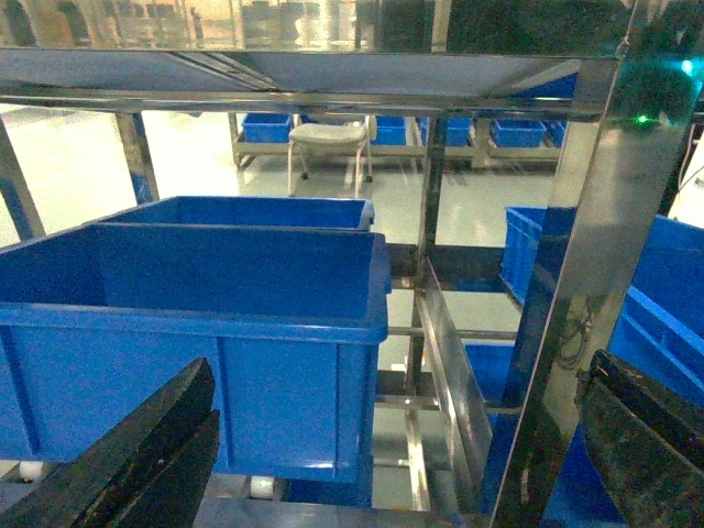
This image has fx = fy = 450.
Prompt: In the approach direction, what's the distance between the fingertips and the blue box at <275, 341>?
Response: Approx. 0.211 m.

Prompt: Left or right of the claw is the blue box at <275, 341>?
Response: The answer is left.

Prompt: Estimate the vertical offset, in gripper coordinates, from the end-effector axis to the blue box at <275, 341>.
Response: Go 0.163 m down.

